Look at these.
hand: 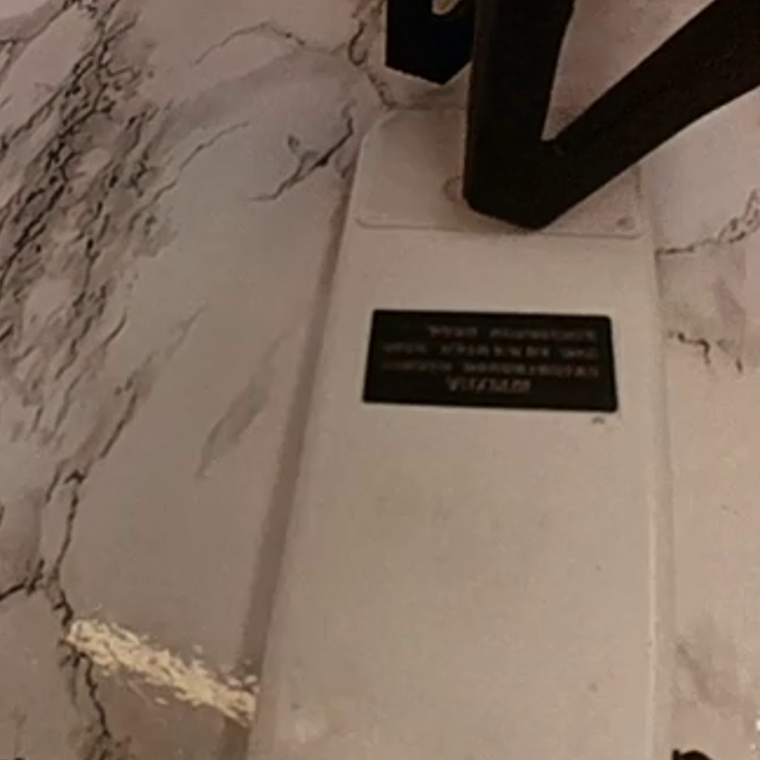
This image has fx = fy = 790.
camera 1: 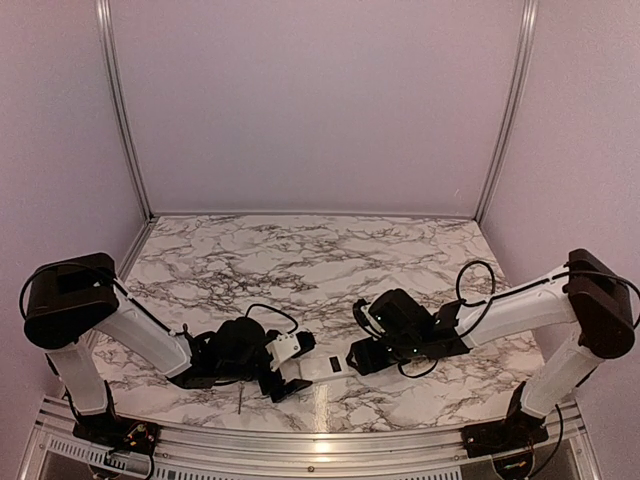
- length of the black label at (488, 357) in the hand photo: 0.037 m
